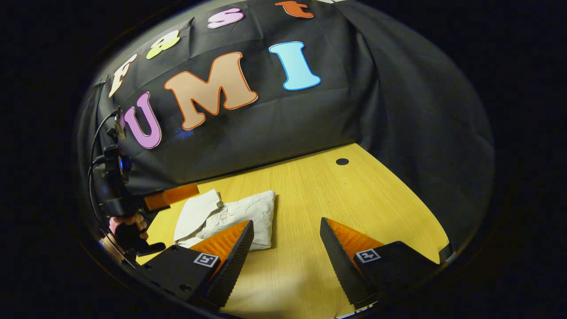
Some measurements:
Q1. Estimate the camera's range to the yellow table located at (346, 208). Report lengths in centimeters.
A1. 37.0 cm

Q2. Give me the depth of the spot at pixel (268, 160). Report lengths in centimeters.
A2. 66.6 cm

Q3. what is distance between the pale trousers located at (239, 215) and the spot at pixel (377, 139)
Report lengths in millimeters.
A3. 745 mm

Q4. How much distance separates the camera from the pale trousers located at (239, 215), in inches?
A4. 16.4 in

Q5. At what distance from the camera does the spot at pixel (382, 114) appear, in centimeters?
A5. 53.9 cm

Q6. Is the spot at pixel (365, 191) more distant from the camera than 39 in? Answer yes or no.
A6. no

